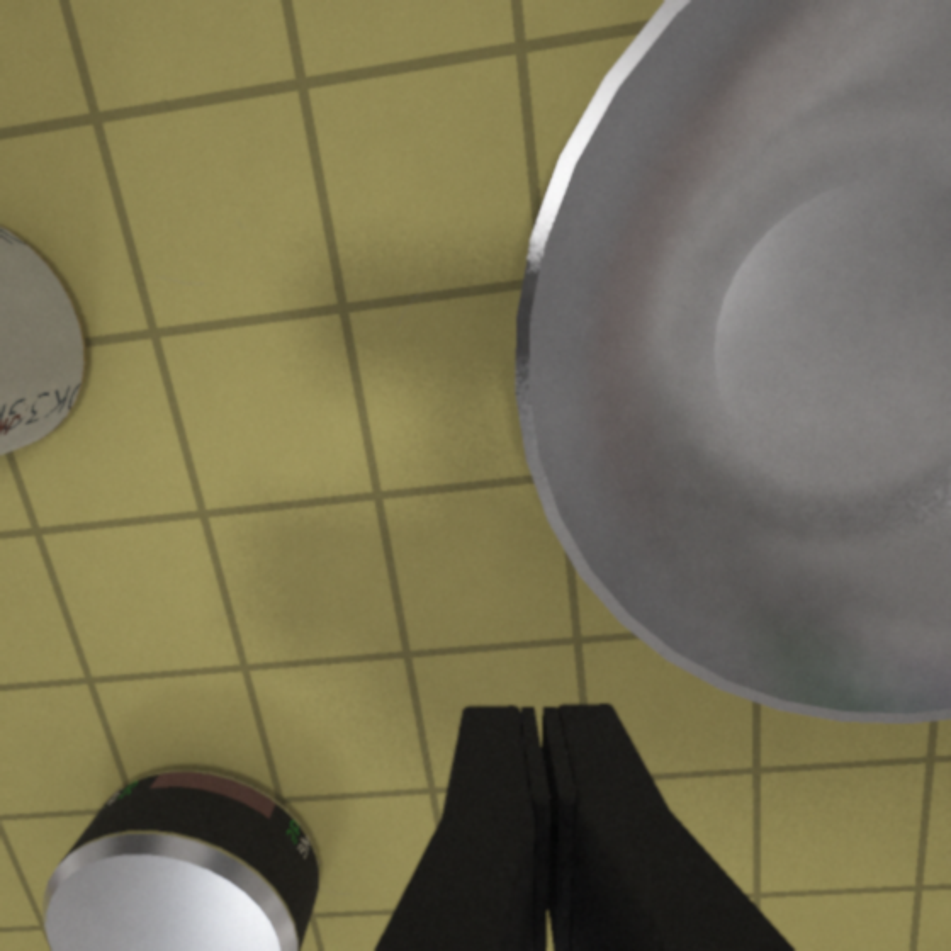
Looking through the wrist camera, the vertical separation between the gripper's forward line and the bowl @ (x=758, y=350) is 4.5 centimetres up.
The horizontal and vertical correction to target the can @ (x=185, y=872) is 9.5 centimetres to the left and 11.1 centimetres down.
In the wrist camera view, aligning the jaws with the surface at (x=741, y=199) takes a move of 6.0 centimetres to the right and 8.2 centimetres up.
The left/right gap between the gripper fingers and the bowl measures 6.9 centimetres to the right.
In the left-right direction, the surface at (x=608, y=647) is displaced from the claw by 3.6 centimetres to the right.
The side offset from the fingertips to the surface at (x=41, y=423) works out to 12.5 centimetres to the left.
